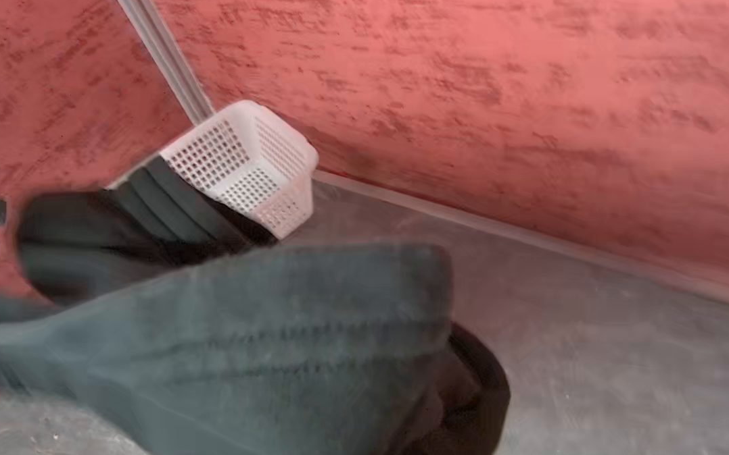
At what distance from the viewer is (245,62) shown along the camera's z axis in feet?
2.258

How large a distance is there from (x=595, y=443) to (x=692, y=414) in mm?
88

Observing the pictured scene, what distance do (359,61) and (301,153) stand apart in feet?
0.493

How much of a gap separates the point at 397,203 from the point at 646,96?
34.5cm

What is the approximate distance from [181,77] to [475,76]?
1.840 feet

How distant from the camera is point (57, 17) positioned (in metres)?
0.633

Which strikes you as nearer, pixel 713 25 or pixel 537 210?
pixel 713 25

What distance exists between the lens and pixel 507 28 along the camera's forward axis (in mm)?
422

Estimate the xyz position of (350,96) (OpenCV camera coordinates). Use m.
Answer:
(-0.021, -0.167, 0.611)

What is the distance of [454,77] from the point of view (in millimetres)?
495

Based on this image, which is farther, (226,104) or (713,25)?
(226,104)

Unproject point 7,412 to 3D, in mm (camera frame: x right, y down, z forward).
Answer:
(-508, 246, 622)

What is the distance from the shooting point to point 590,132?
456mm

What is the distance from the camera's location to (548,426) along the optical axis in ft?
1.477

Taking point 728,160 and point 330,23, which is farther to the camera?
point 330,23

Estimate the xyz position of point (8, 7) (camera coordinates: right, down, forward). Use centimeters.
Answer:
(-48.4, -28.1, 58.3)

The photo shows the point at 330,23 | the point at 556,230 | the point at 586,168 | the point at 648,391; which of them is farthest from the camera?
the point at 556,230

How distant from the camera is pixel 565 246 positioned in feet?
1.859

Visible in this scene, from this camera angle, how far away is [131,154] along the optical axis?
78.1 cm

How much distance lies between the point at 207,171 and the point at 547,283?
22.11 inches

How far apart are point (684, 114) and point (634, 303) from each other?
0.196 m

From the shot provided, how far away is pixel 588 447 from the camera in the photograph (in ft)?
1.418

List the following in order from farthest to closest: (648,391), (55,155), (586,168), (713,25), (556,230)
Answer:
(55,155) > (556,230) > (586,168) > (648,391) > (713,25)
